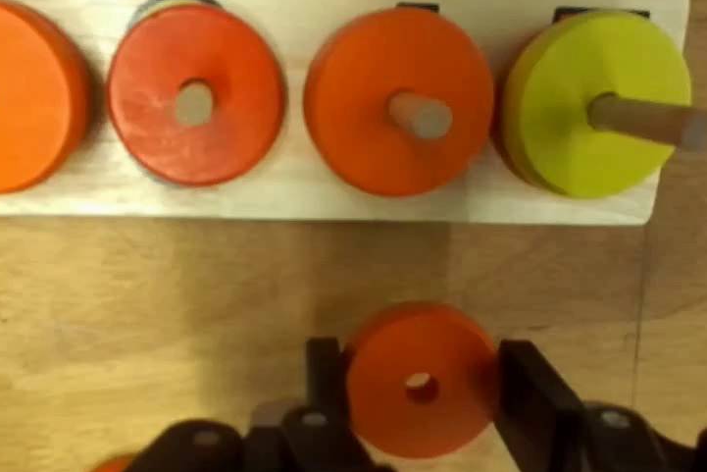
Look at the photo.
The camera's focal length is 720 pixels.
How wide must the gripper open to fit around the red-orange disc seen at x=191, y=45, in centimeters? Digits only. 3.6
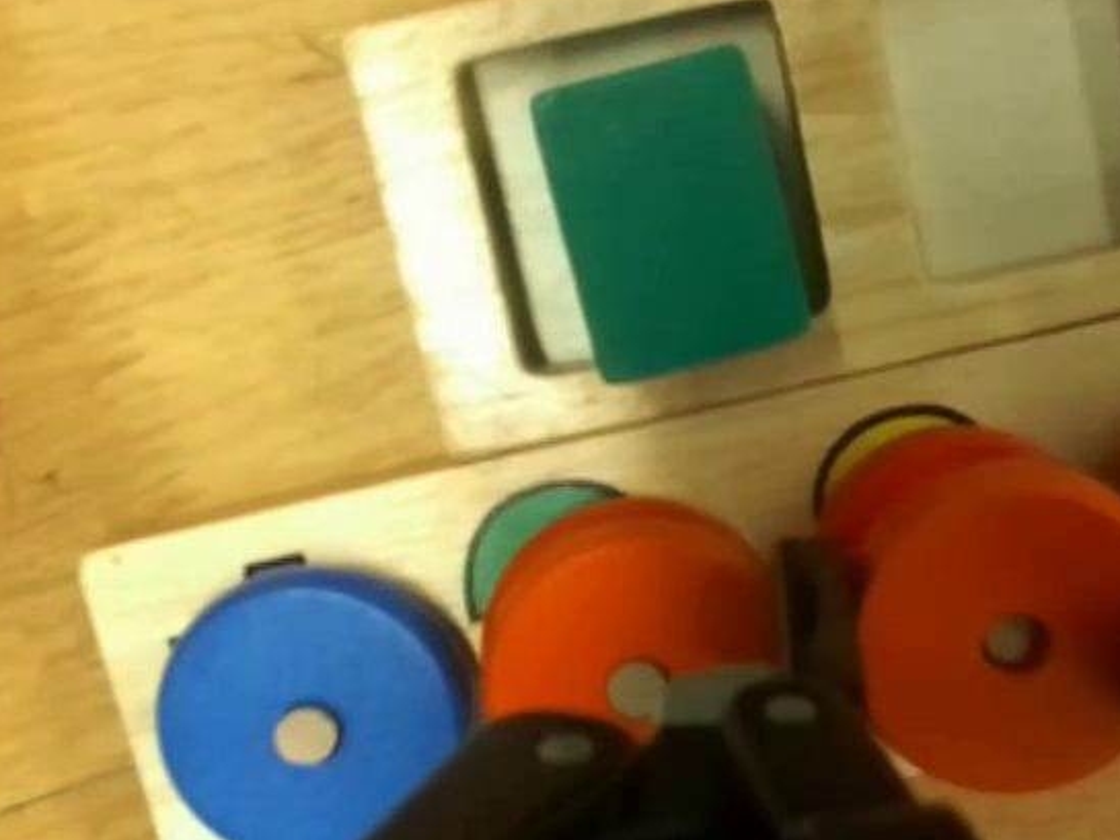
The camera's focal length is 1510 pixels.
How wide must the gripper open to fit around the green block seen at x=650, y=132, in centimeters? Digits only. 2.4
